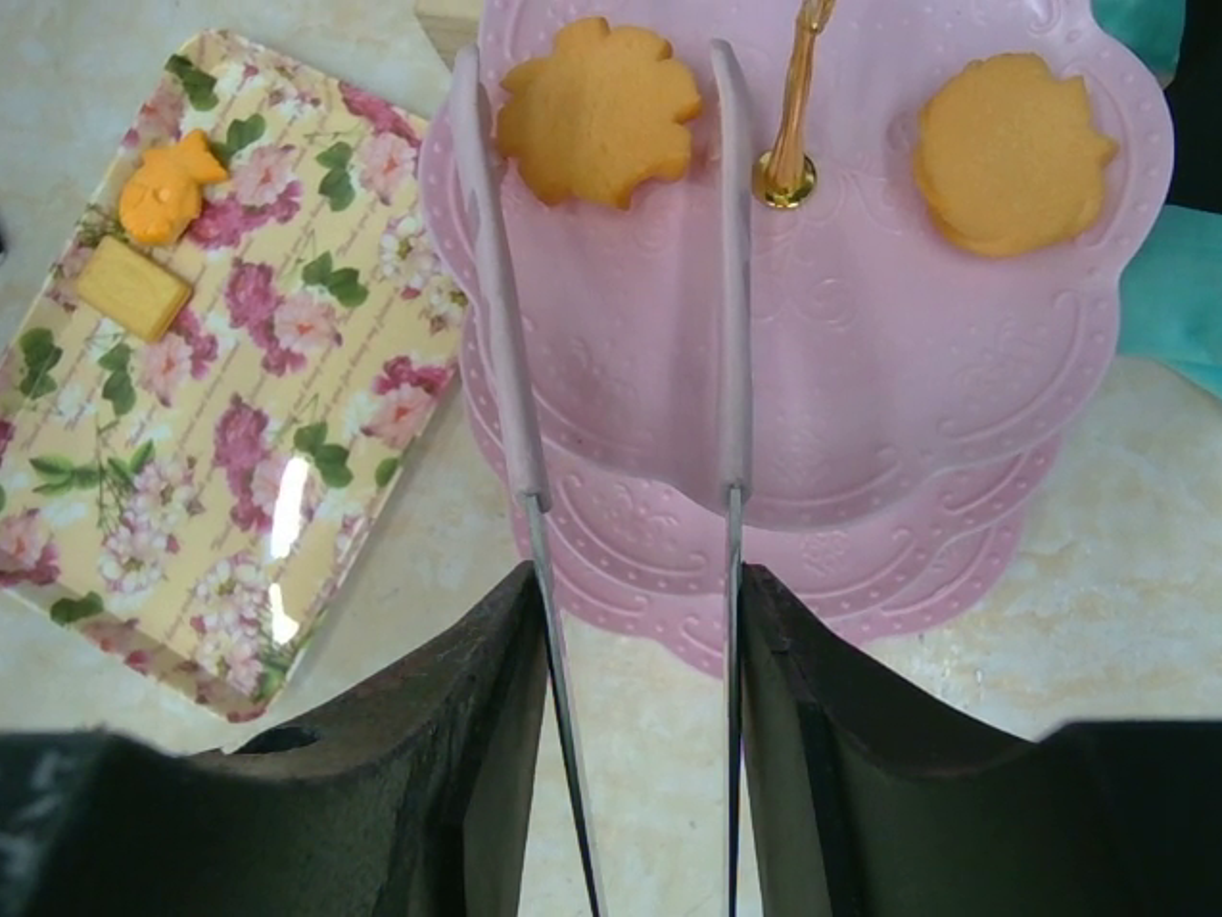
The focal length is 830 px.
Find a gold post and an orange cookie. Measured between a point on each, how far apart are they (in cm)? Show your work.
Gold post: at (783, 173), depth ≈ 17.7 cm
Orange cookie: at (603, 102), depth ≈ 17.7 cm
Difference in the image plane ≈ 4.1 cm
Depth difference = 17.7 − 17.7 = 0.0 cm
Total distance = √(difference in the image plane² + depth difference²) = √(4.1² + 0.0²) = 4.1 cm
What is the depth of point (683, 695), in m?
0.377
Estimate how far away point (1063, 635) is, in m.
0.365
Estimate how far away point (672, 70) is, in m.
0.176
